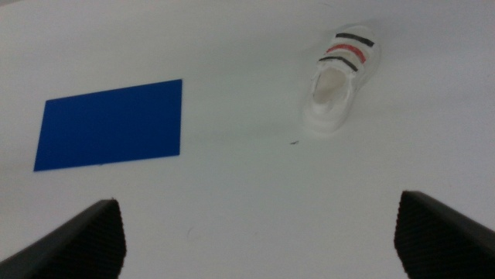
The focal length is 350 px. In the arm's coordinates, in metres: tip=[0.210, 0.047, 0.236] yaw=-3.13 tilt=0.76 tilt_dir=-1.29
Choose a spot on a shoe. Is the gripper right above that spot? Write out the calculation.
Shoe: at (339, 81)
Where the gripper would land: (316, 261)
Offset right in the picture ≈ 0.037 m
Offset up in the picture ≈ 0.174 m
Picture right, in the arm's axes = (cos(yaw), sin(yaw)) = (cos(-3.13), sin(-3.13)) = (-1.000, -0.012)
Picture up, in the arm's axes = (-sin(yaw), cos(yaw)) = (0.012, -1.000)
Move = offset right × picture right + offset up × picture up = 0.037 × (-1.000, -0.012) + 0.174 × (0.012, -1.000) = (-0.035, -0.174) m
Goal = tip + move = (0.210, 0.047) + (-0.035, -0.174) = (0.175, -0.127) m
Length of the move = √((-0.035)² + (-0.174)²) = 0.177 m
Lined up (within 0.02 m)? 0.177 ≥ 0.02, so no
